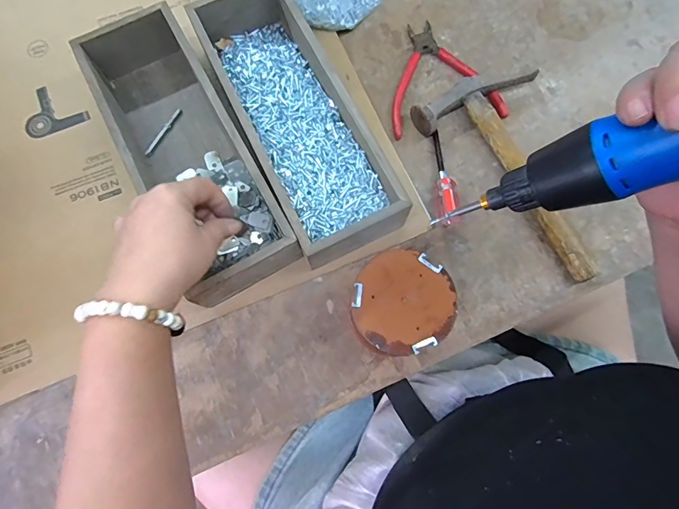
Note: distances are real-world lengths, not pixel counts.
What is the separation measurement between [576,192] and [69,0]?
0.574m

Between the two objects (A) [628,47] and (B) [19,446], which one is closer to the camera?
(B) [19,446]

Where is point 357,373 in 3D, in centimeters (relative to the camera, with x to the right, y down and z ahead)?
(1.7, 11.0, 39.5)

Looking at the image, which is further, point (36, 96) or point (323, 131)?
point (36, 96)

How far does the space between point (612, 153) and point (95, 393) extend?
281 millimetres

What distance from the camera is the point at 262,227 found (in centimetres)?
39.7

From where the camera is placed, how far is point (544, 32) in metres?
0.479

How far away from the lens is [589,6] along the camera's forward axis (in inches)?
19.14

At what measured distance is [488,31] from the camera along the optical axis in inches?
19.03

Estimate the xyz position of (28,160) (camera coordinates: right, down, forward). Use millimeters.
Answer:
(-321, -97, 433)

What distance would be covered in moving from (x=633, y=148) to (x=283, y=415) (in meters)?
0.333

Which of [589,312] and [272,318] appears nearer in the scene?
[272,318]

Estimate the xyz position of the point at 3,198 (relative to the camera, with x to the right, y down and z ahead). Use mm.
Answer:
(-338, -57, 424)

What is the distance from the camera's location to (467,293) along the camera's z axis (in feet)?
1.362

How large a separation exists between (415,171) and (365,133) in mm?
95

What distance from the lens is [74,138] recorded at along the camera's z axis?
0.438m

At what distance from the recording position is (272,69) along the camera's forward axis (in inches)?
16.72

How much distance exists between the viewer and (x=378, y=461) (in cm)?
36.1

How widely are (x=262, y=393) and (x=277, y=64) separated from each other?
325 millimetres

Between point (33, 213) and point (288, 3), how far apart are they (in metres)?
0.325

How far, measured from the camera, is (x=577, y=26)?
1.573 feet

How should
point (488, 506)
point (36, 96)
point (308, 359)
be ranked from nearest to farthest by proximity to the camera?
point (488, 506) → point (308, 359) → point (36, 96)

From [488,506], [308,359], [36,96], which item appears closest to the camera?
[488,506]
